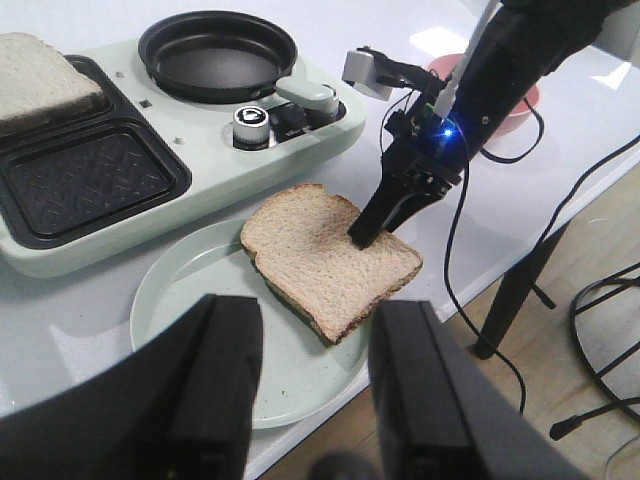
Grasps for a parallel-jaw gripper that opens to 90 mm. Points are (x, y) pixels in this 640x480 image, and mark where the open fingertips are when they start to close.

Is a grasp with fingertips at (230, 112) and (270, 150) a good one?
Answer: Yes

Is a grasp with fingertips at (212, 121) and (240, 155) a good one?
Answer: No

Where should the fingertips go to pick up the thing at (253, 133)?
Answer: [[221, 130], [280, 132]]

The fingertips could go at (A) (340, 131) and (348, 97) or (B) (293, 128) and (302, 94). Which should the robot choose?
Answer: B

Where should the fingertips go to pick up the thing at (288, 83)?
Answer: [[261, 101], [350, 115]]

